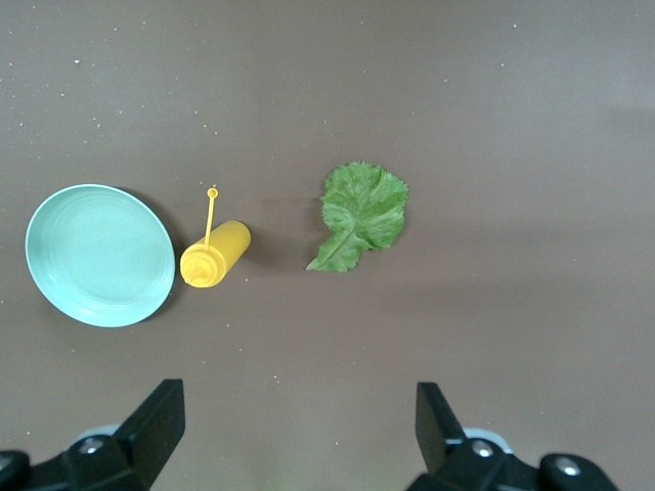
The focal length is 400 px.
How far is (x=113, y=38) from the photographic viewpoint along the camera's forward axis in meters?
0.48

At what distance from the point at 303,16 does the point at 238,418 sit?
576 mm

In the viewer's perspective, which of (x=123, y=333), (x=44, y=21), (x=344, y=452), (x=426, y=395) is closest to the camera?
(x=426, y=395)

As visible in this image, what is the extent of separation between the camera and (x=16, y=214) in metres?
0.54

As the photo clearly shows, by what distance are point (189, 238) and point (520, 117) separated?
1.537 feet

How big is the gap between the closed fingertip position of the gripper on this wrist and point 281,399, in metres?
0.48

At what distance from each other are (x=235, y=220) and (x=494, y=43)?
15.78 inches

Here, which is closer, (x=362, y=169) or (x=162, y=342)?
(x=362, y=169)

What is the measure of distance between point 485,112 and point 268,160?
288 millimetres

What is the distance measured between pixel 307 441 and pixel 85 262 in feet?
1.40

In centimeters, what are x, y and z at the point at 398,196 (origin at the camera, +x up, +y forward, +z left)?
(6.7, 52.4, -9.0)

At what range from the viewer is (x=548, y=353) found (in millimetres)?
590

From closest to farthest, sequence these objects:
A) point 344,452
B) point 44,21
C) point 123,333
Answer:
point 44,21
point 123,333
point 344,452

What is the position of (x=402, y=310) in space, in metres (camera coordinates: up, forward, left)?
(-0.091, 0.572, -0.105)

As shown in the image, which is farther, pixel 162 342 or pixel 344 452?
pixel 344 452

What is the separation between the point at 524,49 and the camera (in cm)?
49.0

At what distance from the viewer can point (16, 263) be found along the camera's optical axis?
553 mm

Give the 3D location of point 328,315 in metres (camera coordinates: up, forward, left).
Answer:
(-0.099, 0.574, 0.003)

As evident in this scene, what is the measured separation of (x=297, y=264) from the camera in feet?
1.82

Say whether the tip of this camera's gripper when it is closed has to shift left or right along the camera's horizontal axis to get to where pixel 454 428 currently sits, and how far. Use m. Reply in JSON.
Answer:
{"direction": "right", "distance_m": 0.047}

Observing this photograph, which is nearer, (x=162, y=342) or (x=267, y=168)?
(x=267, y=168)

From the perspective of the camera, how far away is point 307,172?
525mm

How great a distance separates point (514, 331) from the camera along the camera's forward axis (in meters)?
0.58

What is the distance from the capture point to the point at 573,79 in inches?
19.63

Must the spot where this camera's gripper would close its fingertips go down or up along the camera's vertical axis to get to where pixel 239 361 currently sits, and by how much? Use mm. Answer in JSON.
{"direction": "down", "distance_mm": 111}

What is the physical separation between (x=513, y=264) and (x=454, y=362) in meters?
0.17

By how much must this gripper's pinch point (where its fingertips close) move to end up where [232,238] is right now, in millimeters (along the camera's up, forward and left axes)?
(70, 307, 105)
